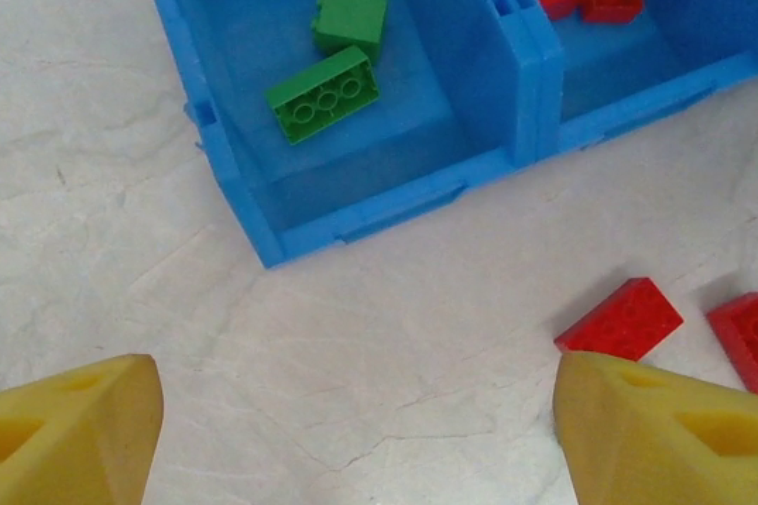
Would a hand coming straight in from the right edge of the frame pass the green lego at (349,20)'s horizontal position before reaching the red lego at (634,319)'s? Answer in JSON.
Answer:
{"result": "no"}
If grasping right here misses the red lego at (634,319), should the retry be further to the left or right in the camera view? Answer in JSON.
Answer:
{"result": "right"}
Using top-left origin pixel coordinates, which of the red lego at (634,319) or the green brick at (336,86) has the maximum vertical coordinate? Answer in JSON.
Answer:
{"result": "the red lego"}
